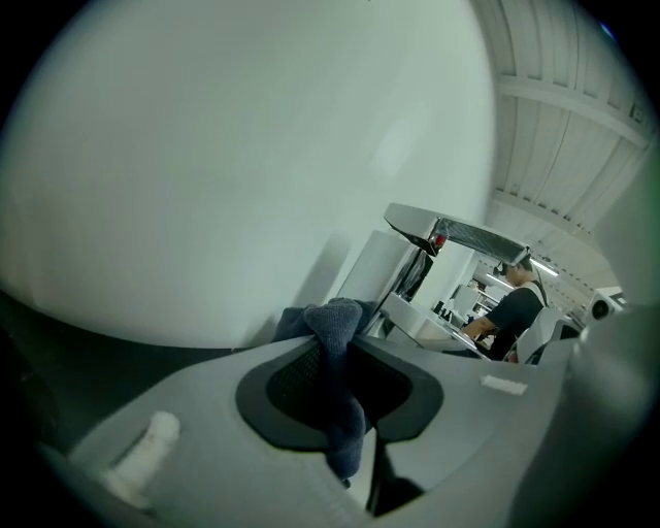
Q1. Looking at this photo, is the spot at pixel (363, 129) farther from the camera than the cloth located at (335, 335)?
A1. Yes.

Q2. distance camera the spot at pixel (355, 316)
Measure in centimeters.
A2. Approximately 9.5cm.

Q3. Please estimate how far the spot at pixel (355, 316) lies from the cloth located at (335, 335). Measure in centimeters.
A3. Approximately 1.8cm.

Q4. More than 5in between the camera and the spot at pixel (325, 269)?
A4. Yes.

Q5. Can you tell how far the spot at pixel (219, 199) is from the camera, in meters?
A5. Approximately 0.092m.

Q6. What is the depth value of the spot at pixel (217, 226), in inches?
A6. Approximately 3.9in.

